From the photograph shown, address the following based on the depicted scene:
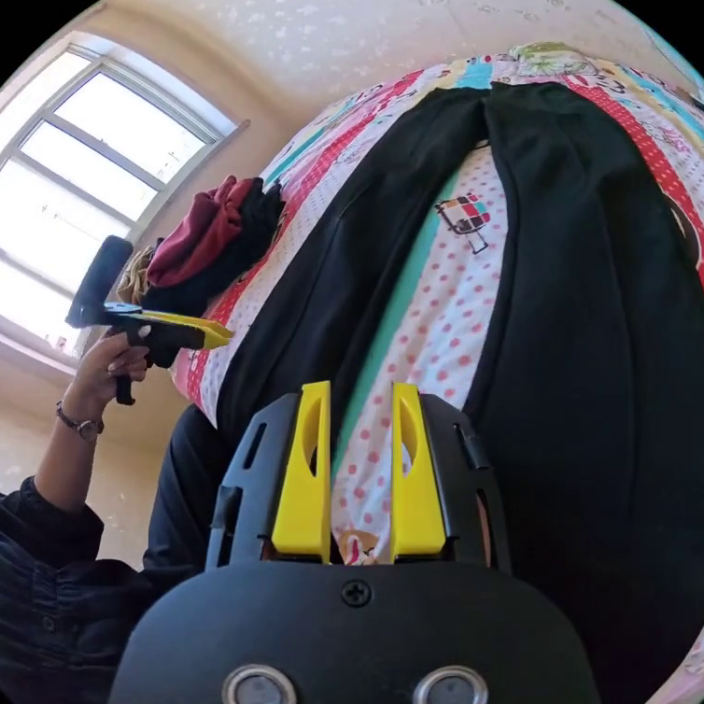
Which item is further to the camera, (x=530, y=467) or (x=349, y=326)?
(x=349, y=326)

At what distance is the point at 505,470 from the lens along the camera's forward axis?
0.449 feet

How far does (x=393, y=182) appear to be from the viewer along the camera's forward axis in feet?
1.245

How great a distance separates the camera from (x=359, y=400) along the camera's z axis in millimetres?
237

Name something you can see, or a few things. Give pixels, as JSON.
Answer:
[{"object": "window", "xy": [66, 188]}, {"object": "pants", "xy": [598, 355]}]

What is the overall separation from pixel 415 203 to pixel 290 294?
8.54 inches

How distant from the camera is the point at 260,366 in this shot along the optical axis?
33.5cm

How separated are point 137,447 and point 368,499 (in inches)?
73.92

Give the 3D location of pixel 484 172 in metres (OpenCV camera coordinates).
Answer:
(0.188, -0.271, 0.311)

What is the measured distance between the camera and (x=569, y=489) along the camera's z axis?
109 millimetres

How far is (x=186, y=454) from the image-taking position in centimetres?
39.4

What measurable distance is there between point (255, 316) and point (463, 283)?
1.007ft

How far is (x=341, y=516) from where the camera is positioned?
0.194 m

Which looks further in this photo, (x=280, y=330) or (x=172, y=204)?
(x=172, y=204)

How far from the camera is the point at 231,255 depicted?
1.731 feet

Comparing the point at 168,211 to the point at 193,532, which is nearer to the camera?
the point at 193,532

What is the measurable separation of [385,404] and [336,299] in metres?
0.143

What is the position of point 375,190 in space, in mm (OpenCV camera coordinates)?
(38, -270, 395)
